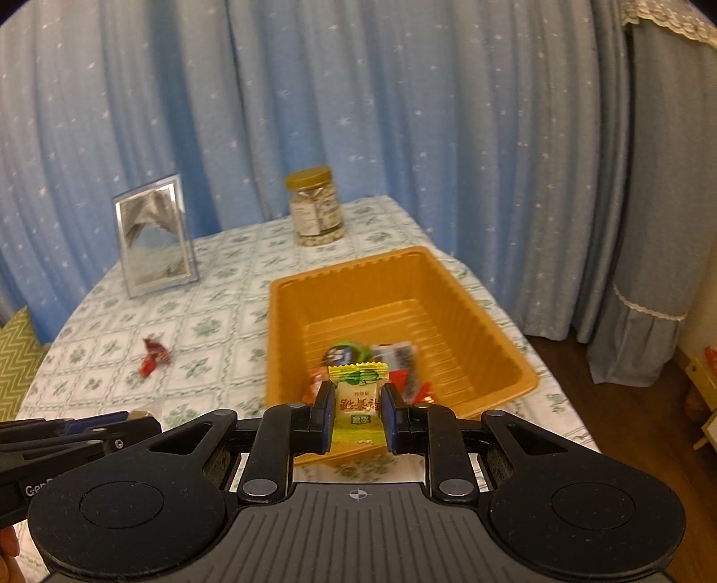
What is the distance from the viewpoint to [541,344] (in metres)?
1.326

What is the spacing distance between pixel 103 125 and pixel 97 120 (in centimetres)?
3.0

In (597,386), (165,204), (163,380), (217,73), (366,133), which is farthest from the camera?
(597,386)

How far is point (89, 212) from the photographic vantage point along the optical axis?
0.742 meters

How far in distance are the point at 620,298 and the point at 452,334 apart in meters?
1.040

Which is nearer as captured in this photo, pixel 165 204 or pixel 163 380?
pixel 163 380

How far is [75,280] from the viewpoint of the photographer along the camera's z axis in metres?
0.830

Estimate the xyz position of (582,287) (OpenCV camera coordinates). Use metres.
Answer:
(0.934, -0.095, 1.167)

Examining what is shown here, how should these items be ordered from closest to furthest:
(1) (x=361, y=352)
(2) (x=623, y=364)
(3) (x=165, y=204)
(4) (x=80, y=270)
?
1. (1) (x=361, y=352)
2. (3) (x=165, y=204)
3. (4) (x=80, y=270)
4. (2) (x=623, y=364)

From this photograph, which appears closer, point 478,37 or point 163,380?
point 163,380

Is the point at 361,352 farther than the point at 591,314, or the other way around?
the point at 591,314

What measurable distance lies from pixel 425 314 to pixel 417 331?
3.2 cm

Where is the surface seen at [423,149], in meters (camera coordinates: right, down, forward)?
(0.190, -0.459, 0.872)

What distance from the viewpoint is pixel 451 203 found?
0.975 metres

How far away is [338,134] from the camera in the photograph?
0.776 m

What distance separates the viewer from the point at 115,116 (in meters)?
0.621

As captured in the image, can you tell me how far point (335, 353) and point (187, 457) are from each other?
29.2 centimetres

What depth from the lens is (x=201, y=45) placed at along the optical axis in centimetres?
54.1

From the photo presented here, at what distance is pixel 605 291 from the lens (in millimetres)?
1080

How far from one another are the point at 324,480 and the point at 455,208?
923 mm

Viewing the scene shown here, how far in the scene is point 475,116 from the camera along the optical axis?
0.758 metres

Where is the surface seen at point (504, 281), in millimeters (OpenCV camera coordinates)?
(561, -109, 1189)

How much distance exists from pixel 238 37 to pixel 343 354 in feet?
2.557
